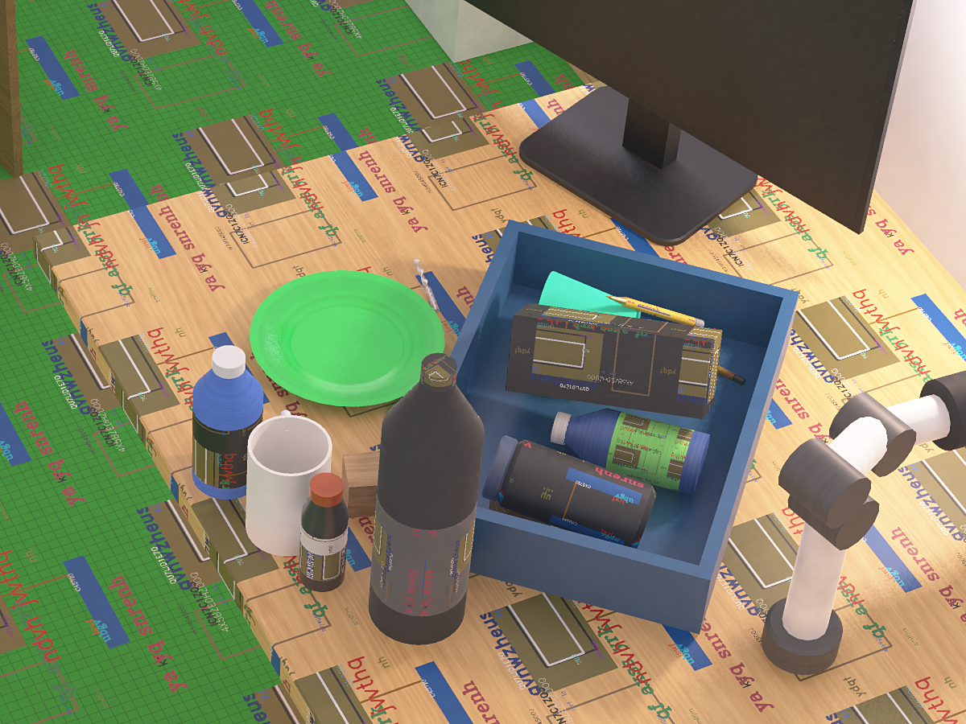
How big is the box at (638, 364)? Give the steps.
Physical size ~ 19.8 cm
Opposite edges: (509, 346), (716, 375)
Apparent size = sqrt((716 - 509)**2 + (375 - 346)**2) = 209 px
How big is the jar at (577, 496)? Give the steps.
Physical size ~ 14.9 cm
Opposite edges: (492, 465), (646, 521)
Apparent size = sqrt((646 - 492)**2 + (521 - 465)**2) = 164 px
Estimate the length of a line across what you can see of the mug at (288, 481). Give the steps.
Physical size ~ 13.3 cm
Opposite edges: (286, 556), (290, 413)
Apparent size = sqrt((290 - 286)**2 + (556 - 413)**2) = 143 px
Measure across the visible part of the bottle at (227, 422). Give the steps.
Physical size ~ 6.3 cm
Opposite edges: (192, 422), (262, 422)
Apparent size = 262 - 192 = 70 px
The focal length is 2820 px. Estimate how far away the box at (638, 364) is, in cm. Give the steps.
Depth = focal length * physical size / apparent size = 2820 * 19.8 / 209 = 267.2 cm
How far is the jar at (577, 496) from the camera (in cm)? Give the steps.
Depth = focal length * physical size / apparent size = 2820 * 14.9 / 164 = 256.2 cm
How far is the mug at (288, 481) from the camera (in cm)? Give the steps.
Depth = focal length * physical size / apparent size = 2820 * 13.3 / 143 = 262.3 cm
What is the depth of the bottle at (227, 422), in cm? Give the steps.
Depth = focal length * physical size / apparent size = 2820 * 6.3 / 70 = 253.8 cm
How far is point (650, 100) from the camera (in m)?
2.95
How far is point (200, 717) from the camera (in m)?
3.25
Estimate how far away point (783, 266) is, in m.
2.93
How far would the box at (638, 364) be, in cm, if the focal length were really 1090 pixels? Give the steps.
Depth = focal length * physical size / apparent size = 1090 * 19.8 / 209 = 103.3 cm
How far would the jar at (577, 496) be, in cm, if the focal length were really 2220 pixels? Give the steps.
Depth = focal length * physical size / apparent size = 2220 * 14.9 / 164 = 201.7 cm
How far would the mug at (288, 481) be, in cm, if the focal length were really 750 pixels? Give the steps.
Depth = focal length * physical size / apparent size = 750 * 13.3 / 143 = 69.8 cm
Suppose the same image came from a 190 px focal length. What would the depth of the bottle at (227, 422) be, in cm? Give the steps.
Depth = focal length * physical size / apparent size = 190 * 6.3 / 70 = 17.1 cm
